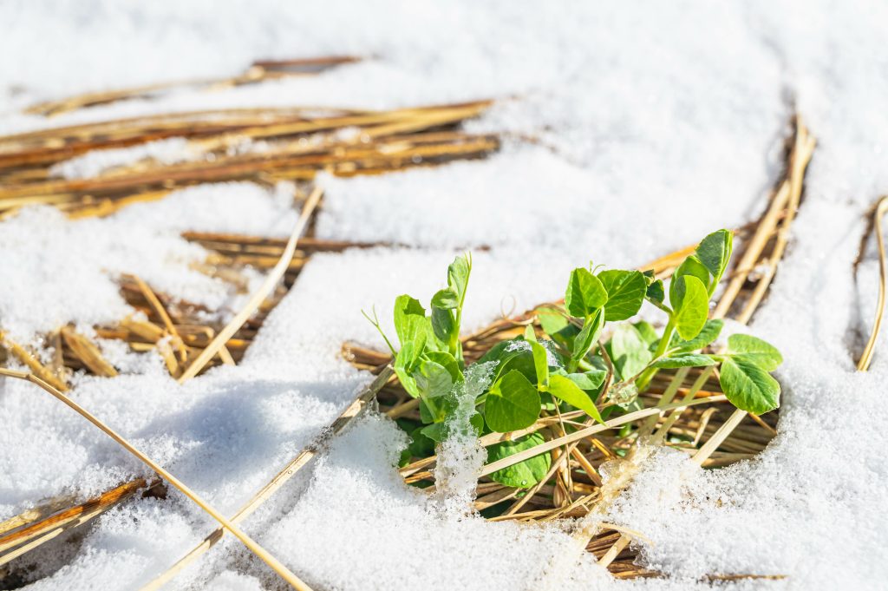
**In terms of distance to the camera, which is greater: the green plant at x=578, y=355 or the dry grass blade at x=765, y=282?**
That would be the dry grass blade.

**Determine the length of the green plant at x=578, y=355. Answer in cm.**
Best guess, 11.6cm.

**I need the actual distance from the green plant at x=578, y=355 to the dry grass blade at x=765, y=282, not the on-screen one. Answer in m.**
Approximately 0.108m.

